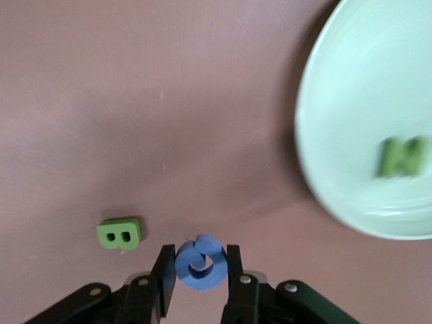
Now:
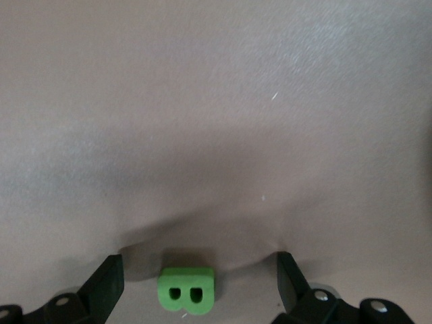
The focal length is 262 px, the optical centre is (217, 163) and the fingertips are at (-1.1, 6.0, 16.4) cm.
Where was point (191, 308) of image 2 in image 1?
[124, 246]
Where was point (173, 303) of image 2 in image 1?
[111, 243]
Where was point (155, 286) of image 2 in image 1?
[96, 233]
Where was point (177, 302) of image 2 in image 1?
[113, 243]
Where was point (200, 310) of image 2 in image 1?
[130, 246]
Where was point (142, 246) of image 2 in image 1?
[84, 206]
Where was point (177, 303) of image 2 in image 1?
[113, 243]
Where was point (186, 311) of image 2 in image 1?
[122, 248]
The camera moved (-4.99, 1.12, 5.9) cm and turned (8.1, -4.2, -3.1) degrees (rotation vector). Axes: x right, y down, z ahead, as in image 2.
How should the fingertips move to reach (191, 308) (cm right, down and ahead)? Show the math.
Same point in image 1: (124, 246)
Lens distortion: small
With the camera's turn undone = (124, 246) rotated by (-8.1, 4.2, 3.1) degrees = (135, 281)
Disparity in x = 135 − 191 = -56 px
Pixels from centre = 135 − 217 = -82 px
Depth = (focal length × move right − pixels from centre × move ahead) ÷ disparity = (262 × (-4.99) − (-82) × 5.9) ÷ (-56) = (-1307.38 − (-483.8)) ÷ (-56) = -823.58 ÷ (-56) = 14.7 cm
Right of the camera = (x − centre x) × depth ÷ focal length = (191 − 217) × 14.7 ÷ 262 = -1.5 cm
Down from the camera = (y − centre y) × depth ÷ focal length = (308 − 163) × 14.7 ÷ 262 = 8.1 cm
From the fingertips = (right, down, depth) − fingertips = (-1.5, 8.1, 14.7) − (-1.1, 6.0, 16.4) = (-0.4, 2.1, -1.7) cm
Between the fingers? no
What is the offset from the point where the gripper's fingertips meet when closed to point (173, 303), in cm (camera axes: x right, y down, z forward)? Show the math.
Same point in image 1: (111, 243)
Lens distortion: small
With the camera's turn undone = (111, 243) rotated by (-8.1, 4.2, 3.1) degrees = (123, 277)
Disparity in x = 123 − 173 = -50 px
Pixels from centre = 123 − 217 = -94 px
Depth = (focal length × move right − pixels from centre × move ahead) ÷ disparity = (262 × (-4.99) − (-94) × 5.9) ÷ (-50) = (-1307.38 − (-554.6)) ÷ (-50) = -752.78 ÷ (-50) = 15.1 cm
Right of the camera = (x − centre x) × depth ÷ focal length = (173 − 217) × 15.1 ÷ 262 = -2.5 cm
Down from the camera = (y − centre y) × depth ÷ focal length = (303 − 163) × 15.1 ÷ 262 = 8.1 cm
From the fingertips = (right, down, depth) − fingertips = (-2.5, 8.1, 15.1) − (-1.1, 6.0, 16.4) = (-1.4, 2.1, -1.3) cm
Between the fingers? no
